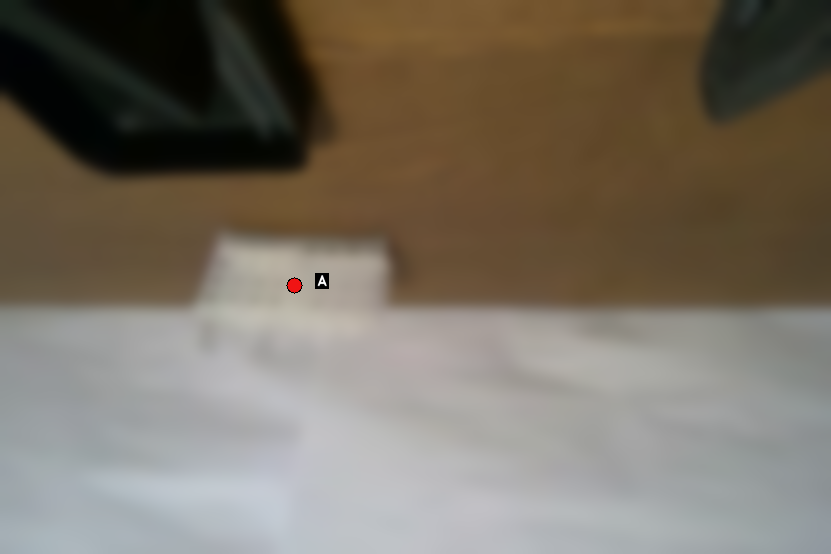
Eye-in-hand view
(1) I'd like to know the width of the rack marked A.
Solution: 9.5 centimetres
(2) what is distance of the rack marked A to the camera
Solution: 49.5 centimetres
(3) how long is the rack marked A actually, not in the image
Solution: 18.5 centimetres
